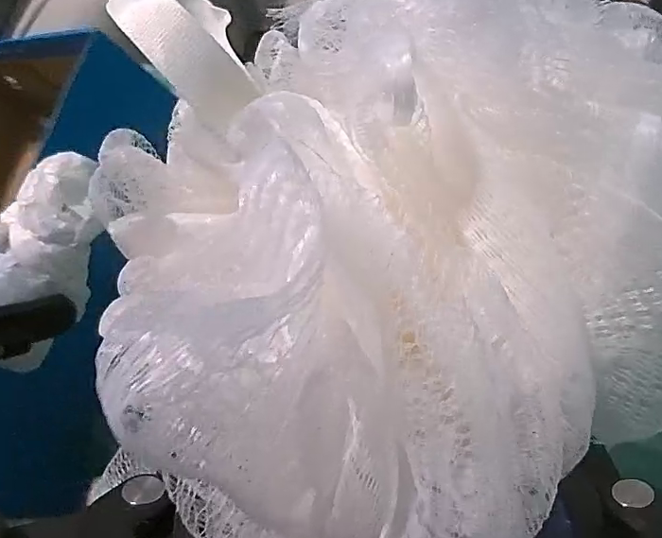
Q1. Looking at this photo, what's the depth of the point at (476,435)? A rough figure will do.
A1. Roughly 77 mm.

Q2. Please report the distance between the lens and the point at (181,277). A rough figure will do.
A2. Roughly 98 mm.

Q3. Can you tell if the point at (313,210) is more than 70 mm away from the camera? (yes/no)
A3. Yes.

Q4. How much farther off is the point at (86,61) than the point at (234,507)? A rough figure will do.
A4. Roughly 192 mm.

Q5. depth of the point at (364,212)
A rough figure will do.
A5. Roughly 87 mm.

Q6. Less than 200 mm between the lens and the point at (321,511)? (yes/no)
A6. Yes.

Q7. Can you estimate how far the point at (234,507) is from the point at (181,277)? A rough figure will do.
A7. Roughly 39 mm.

